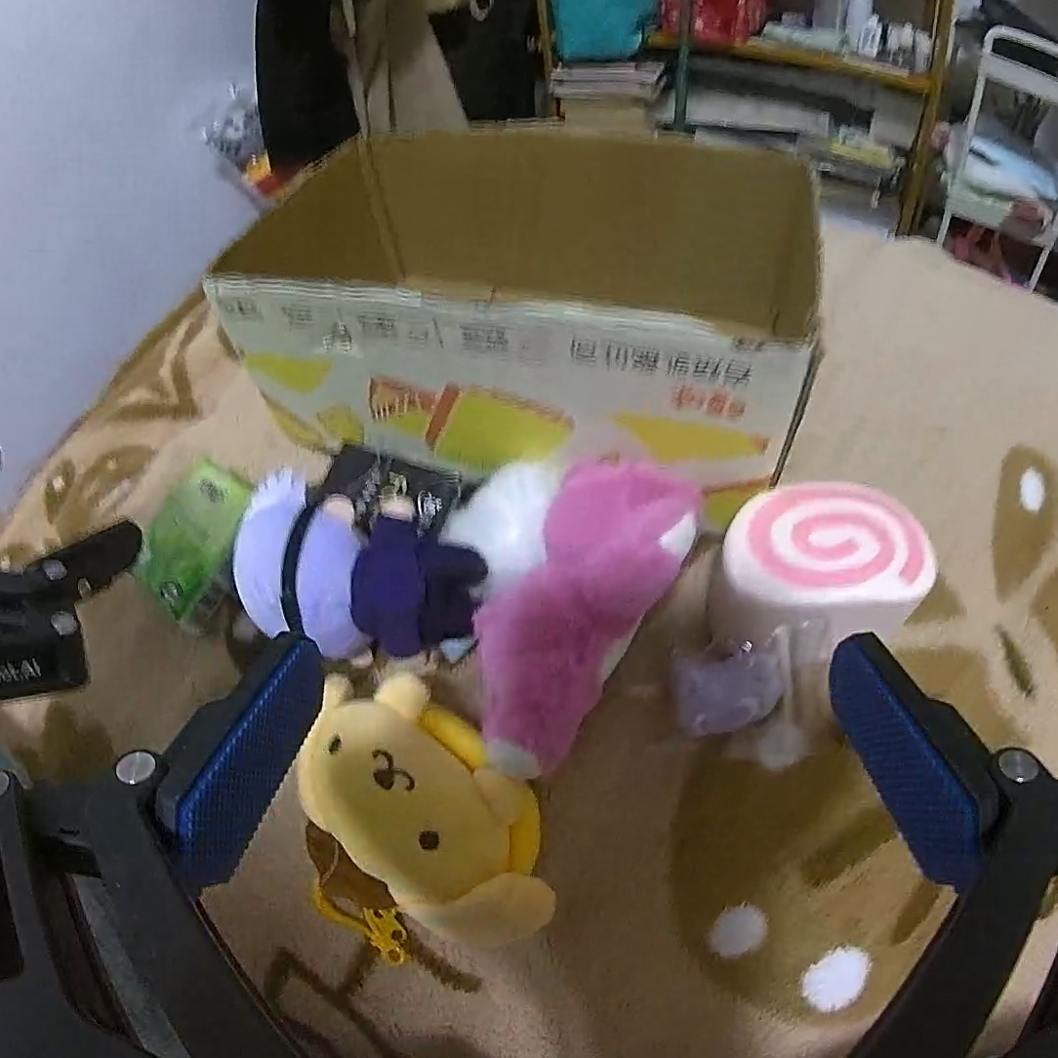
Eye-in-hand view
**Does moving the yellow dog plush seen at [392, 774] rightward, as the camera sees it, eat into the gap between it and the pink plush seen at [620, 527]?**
Yes

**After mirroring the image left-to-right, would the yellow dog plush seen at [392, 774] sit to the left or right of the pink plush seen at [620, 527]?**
Right

